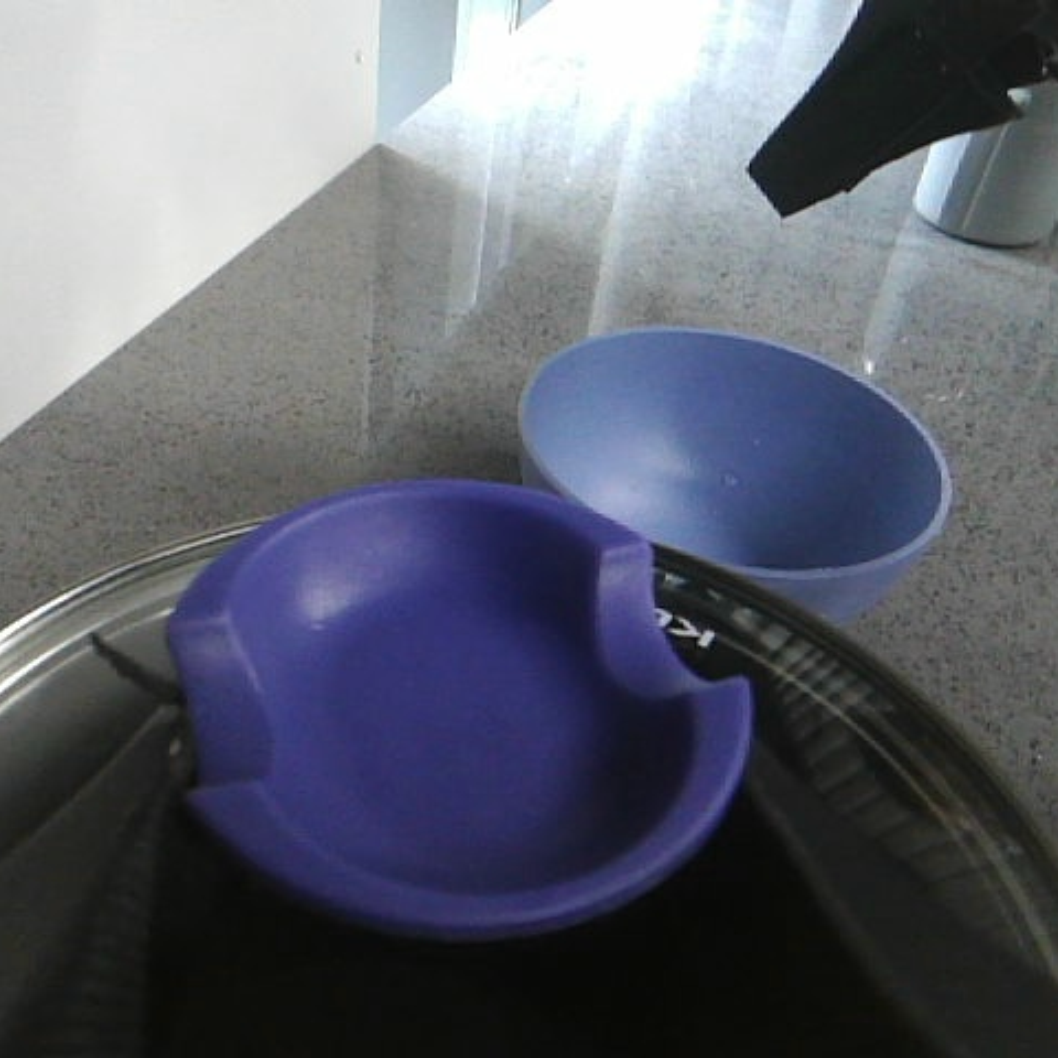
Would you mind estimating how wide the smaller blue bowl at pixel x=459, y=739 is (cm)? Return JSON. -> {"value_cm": 4.9}
